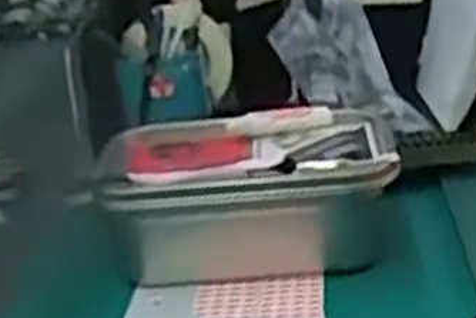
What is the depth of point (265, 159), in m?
0.807
